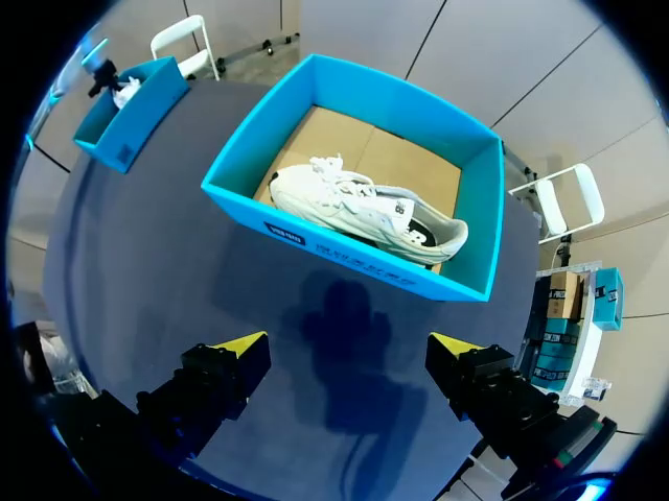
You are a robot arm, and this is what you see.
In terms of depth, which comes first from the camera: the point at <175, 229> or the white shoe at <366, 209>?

The white shoe at <366, 209>

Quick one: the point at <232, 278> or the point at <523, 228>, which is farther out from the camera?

The point at <523, 228>

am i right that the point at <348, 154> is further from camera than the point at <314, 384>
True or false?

True

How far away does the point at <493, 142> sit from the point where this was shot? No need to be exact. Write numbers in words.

Thirty centimetres

